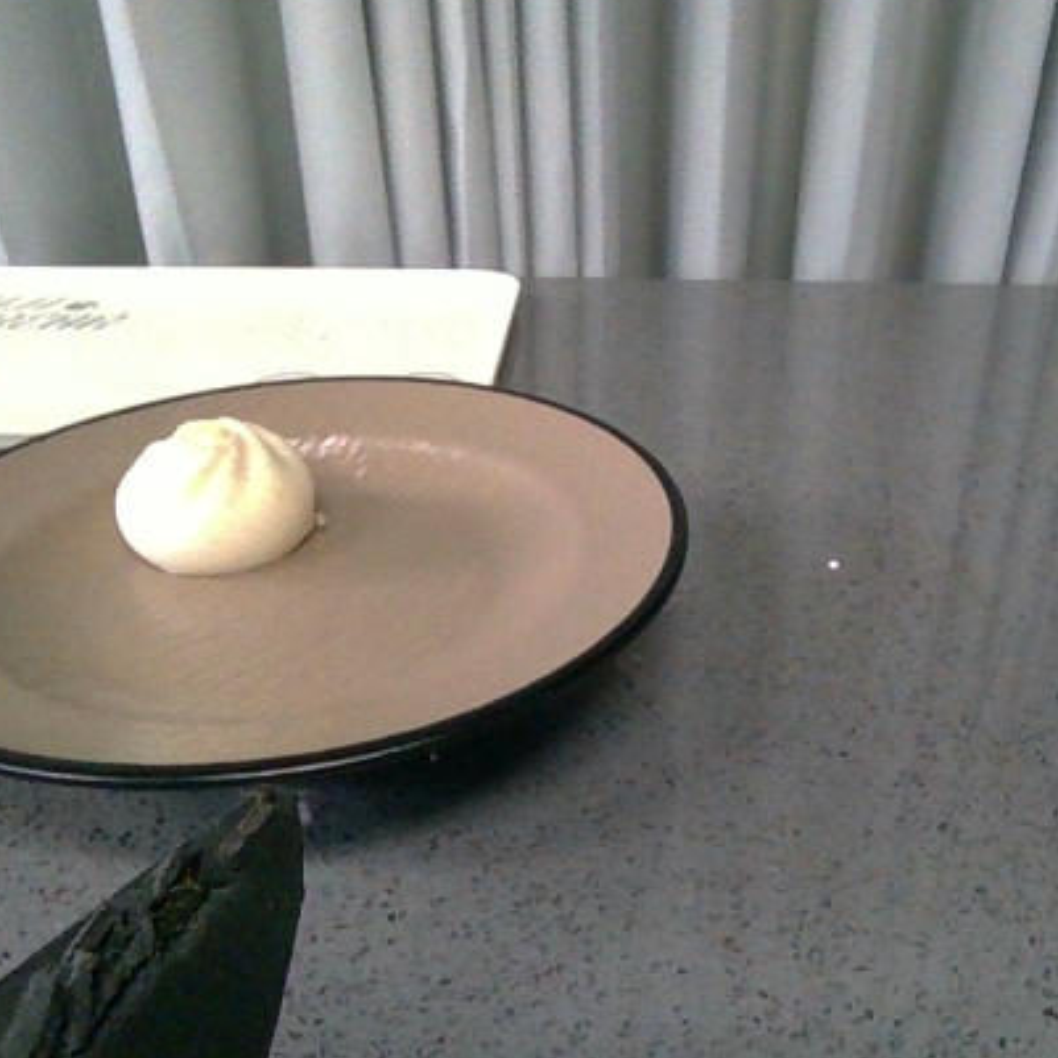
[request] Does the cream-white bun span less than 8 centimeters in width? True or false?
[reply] true
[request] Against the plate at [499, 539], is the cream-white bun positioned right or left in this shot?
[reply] left
